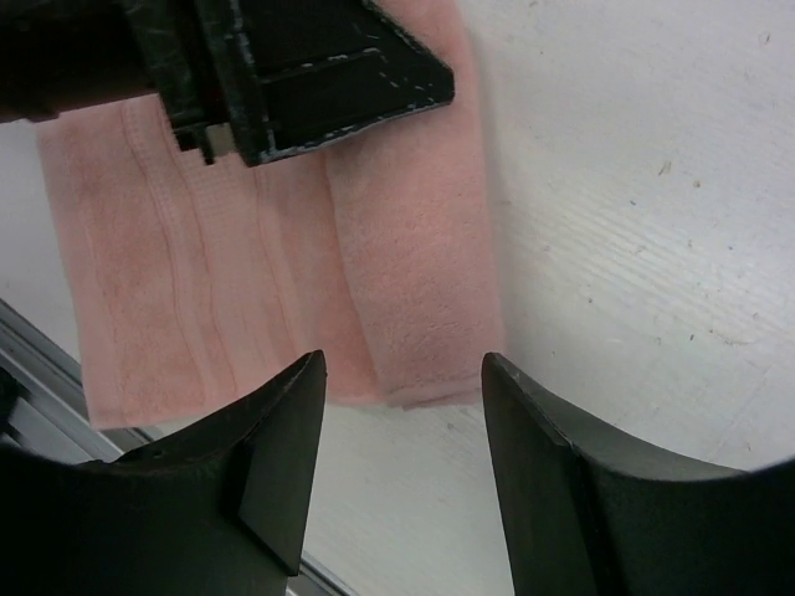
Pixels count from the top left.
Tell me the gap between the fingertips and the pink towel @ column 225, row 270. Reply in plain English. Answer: Something like 6.3in.
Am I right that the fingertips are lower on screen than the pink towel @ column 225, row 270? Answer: Yes.
